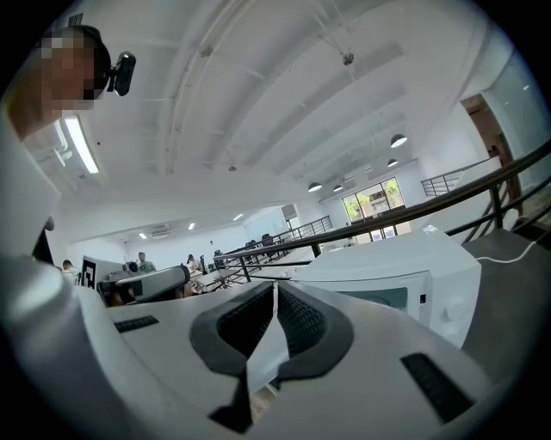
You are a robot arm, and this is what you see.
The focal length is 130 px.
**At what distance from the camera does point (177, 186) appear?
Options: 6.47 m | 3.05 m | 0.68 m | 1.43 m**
3.05 m

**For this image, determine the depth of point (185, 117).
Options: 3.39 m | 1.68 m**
1.68 m

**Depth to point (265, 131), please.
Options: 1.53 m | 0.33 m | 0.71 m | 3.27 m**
3.27 m

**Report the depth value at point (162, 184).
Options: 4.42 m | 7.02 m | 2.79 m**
2.79 m

